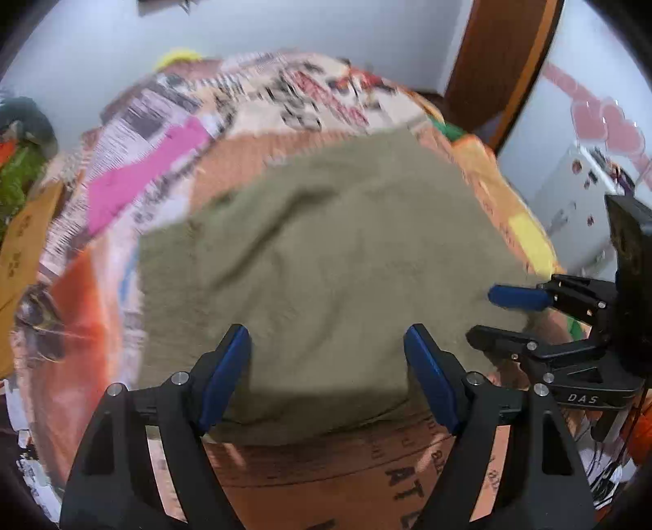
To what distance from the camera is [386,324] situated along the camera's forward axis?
14.8 centimetres

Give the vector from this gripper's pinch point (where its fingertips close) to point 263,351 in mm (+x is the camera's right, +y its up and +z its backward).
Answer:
(-36, -15, -2)

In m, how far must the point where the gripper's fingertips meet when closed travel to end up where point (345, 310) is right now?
0.026

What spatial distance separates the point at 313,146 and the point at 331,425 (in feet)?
1.078

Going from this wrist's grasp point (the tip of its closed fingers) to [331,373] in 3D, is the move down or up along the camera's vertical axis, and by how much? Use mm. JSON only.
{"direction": "down", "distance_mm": 24}

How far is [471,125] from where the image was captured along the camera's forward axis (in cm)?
166.3

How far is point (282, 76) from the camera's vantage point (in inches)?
17.85

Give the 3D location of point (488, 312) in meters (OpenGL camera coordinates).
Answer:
(0.128, -0.039, -0.168)

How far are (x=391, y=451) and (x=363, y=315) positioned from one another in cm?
8.4

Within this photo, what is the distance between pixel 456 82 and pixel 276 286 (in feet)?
8.003

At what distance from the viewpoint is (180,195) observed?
0.863 feet

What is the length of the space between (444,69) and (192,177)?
2.456 meters

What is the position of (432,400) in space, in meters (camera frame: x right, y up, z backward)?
(0.040, -0.052, -0.078)

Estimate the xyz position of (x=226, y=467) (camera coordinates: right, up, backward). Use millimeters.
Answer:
(-55, -111, -94)

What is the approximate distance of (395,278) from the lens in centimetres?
17.6

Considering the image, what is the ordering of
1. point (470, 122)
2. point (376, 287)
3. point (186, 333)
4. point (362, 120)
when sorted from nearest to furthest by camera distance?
point (186, 333) → point (376, 287) → point (362, 120) → point (470, 122)

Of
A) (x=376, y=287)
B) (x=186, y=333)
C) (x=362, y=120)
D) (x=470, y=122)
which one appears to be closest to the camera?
(x=186, y=333)

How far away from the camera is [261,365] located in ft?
0.413

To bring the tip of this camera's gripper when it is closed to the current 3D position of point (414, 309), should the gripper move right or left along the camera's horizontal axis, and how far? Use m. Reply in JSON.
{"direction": "right", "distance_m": 0.059}

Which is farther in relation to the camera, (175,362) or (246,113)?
(246,113)

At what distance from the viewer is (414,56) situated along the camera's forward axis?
4.634 ft

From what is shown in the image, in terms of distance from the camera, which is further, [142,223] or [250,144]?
[250,144]

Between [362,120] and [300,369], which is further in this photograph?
[362,120]

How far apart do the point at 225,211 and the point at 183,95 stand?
1.562ft

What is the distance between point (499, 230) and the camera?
278 mm

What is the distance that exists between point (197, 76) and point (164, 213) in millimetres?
473

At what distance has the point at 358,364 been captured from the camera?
5.05 inches
